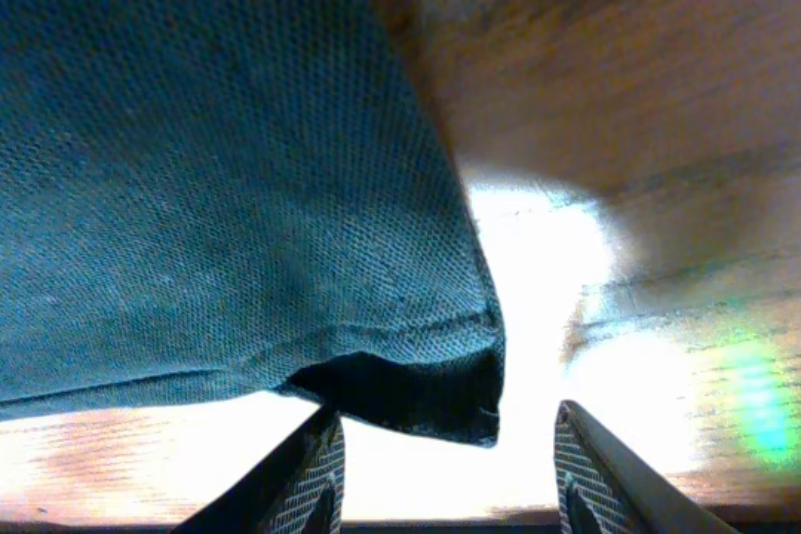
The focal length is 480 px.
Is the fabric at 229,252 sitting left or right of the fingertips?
left
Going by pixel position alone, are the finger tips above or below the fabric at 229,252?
below
